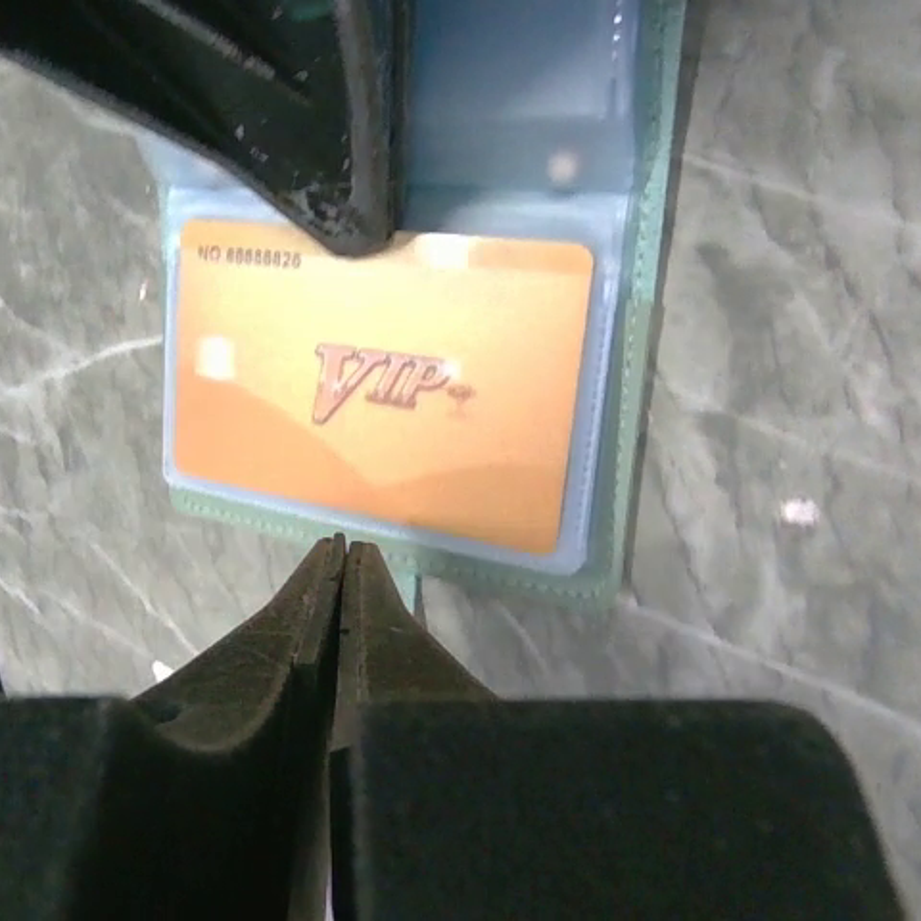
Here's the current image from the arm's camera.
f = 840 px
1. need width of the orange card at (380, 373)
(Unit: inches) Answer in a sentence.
To fit around the orange card at (380, 373), the fingers should spread 2.0 in.
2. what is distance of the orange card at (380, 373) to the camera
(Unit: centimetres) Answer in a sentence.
In camera coordinates, the orange card at (380, 373) has a depth of 15.7 cm.
